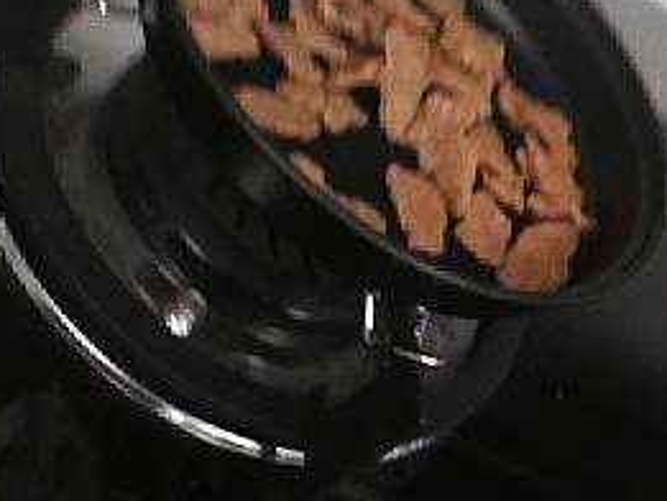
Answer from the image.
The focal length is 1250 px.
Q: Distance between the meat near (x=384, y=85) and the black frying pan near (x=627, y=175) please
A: 80 mm
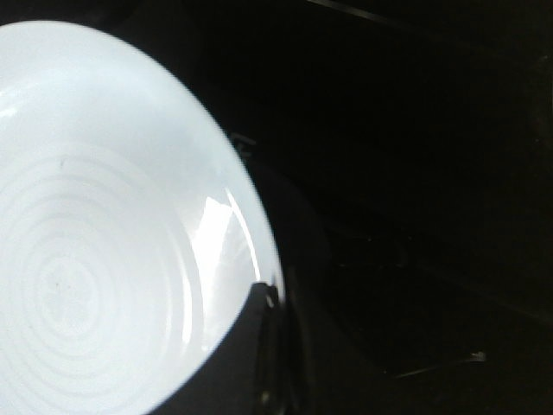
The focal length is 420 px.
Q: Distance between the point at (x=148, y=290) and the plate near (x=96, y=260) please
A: 21 mm
